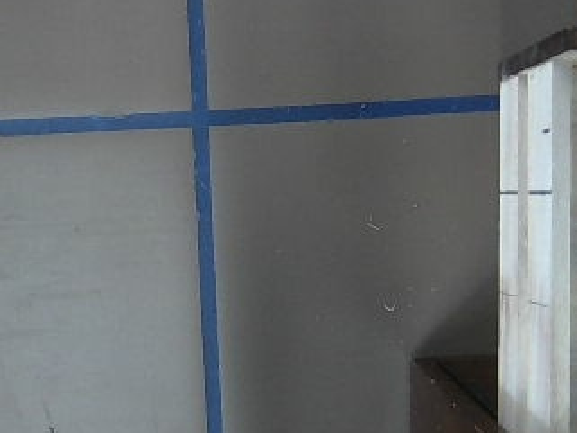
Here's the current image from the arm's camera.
1. What's the distance from my viewpoint to point (371, 256)?
0.524 metres
2. Which one is less deep in the scene, point (509, 187) or point (349, 259)?
point (509, 187)
3. Could you estimate how far point (205, 180) is from the camera?
0.512 metres
4. Camera-to-point (374, 356) range?
0.529 metres
5. So how far away from us is point (452, 347) in this picture?
0.533 metres
6. Work out how far point (371, 256) is from point (509, 187).
0.122 metres
7. What's the z-distance of point (60, 202) from the camera?
0.504 metres
